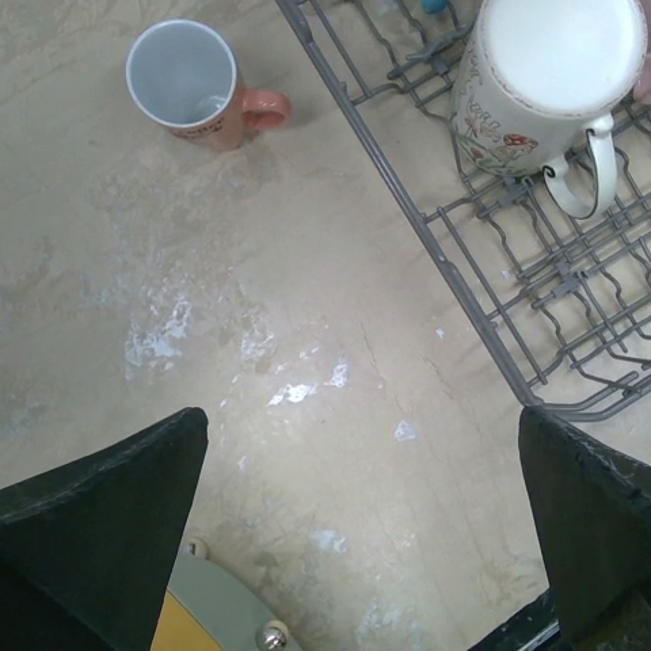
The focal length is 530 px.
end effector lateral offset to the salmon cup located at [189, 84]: 13.9 cm to the left
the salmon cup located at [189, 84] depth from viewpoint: 38.9 cm
